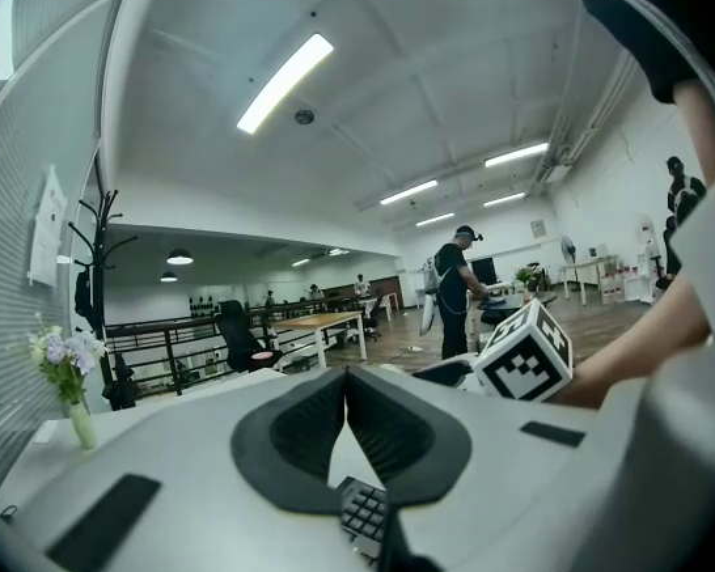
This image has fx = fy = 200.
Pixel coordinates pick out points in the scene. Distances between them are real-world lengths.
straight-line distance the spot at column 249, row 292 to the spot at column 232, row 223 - 2.80 m
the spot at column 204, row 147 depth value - 2.00 m
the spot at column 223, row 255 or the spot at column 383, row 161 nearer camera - the spot at column 383, row 161
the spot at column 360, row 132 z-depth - 2.77 m
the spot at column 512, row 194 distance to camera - 4.62 m
